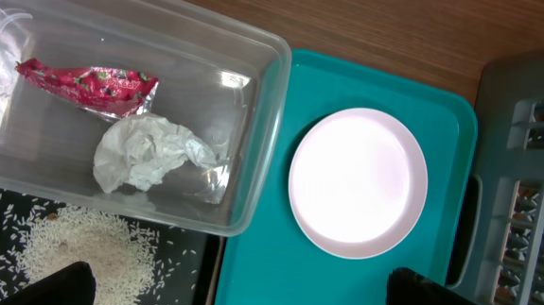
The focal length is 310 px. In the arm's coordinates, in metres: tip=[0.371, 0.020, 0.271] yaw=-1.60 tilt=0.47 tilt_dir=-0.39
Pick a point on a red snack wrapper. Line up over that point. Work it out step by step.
Red snack wrapper: at (112, 91)
Where the gripper would land: (199, 194)
Offset right in the image: about -0.095 m
Offset up in the image: about 0.113 m
Image right, in the arm's axes = (cos(yaw), sin(yaw)) = (cos(-1.60), sin(-1.60)) = (-0.029, -1.000)
Image up, in the arm's axes = (-sin(yaw), cos(yaw)) = (1.000, -0.029)
Move = offset right * image right + offset up * image up = -0.095 * (-0.029, -1.000) + 0.113 * (1.000, -0.029) = (0.116, 0.092) m
Target = tip + move = (0.371, 0.020) + (0.116, 0.092) = (0.487, 0.112) m
Length of the move = sqrt(0.116^2 + 0.092^2) = 0.148 m
Lined up before the move (within 0.02 m)? 0.148 >= 0.02, so no
